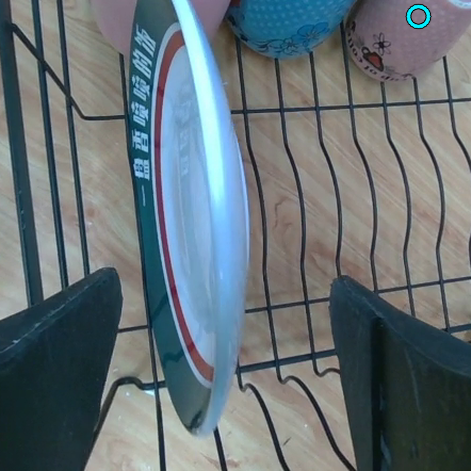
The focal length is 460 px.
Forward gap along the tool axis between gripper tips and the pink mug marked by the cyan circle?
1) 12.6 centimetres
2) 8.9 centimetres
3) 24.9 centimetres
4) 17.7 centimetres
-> 4) 17.7 centimetres
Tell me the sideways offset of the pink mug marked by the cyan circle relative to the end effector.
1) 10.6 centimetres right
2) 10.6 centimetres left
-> 1) 10.6 centimetres right
